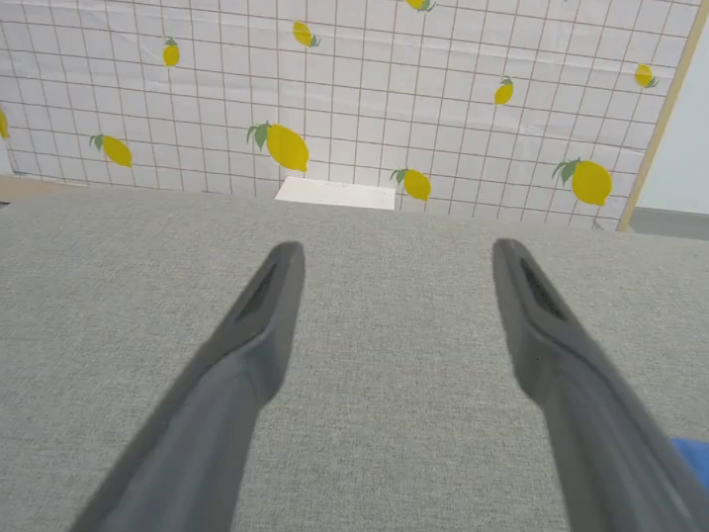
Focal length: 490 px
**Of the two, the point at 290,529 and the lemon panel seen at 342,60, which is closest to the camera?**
point at 290,529

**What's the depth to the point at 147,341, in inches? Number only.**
11.0

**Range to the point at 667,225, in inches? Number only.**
44.7

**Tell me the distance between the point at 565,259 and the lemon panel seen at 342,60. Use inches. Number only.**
23.6

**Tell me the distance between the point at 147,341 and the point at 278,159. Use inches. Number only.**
28.1

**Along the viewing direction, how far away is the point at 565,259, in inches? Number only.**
14.8

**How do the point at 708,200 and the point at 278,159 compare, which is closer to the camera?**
point at 278,159

